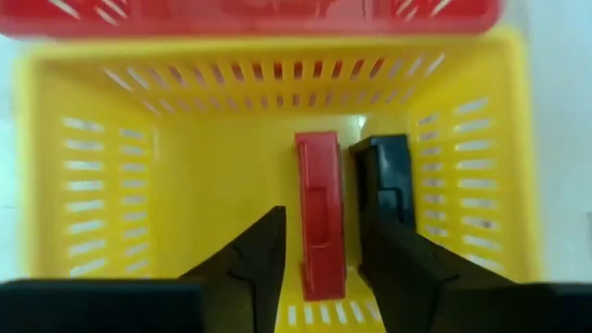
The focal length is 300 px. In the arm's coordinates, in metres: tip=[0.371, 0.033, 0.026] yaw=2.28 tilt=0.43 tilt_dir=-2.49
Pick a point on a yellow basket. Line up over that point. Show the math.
Yellow basket: at (121, 193)
Going straight down, the gripper lands at: (326, 219)
Error right in the picture ≈ -0.082 m
Error up in the picture ≈ 0.009 m
Picture right, in the arm's axes = (cos(yaw), sin(yaw)) = (cos(2.28), sin(2.28)) = (-0.651, 0.759)
Picture up, in the arm's axes = (-sin(yaw), cos(yaw)) = (-0.759, -0.651)
Move = error right × picture right + error up × picture up = -0.082 × (-0.651, 0.759) + 0.009 × (-0.759, -0.651) = (0.047, -0.068) m
New position = tip + move = (0.371, 0.033) + (0.047, -0.068) = (0.418, -0.035) m
Length of the move = √(0.047² + (-0.068)²) = 0.083 m
Lined up already (within 0.02 m)? 0.083 ≥ 0.02, so no
